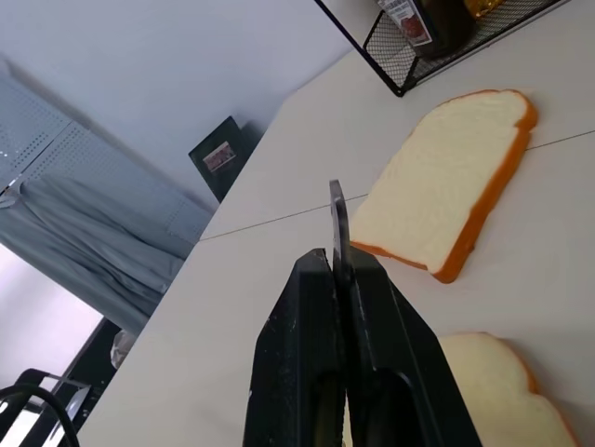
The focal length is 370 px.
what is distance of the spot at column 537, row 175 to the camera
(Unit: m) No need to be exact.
0.20 m
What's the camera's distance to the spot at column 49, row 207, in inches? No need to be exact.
49 in
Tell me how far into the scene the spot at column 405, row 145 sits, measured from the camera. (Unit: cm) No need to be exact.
29 cm
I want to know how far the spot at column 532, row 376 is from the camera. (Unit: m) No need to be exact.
0.14 m
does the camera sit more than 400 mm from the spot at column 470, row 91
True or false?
False
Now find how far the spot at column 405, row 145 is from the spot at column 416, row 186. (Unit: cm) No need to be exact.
6 cm
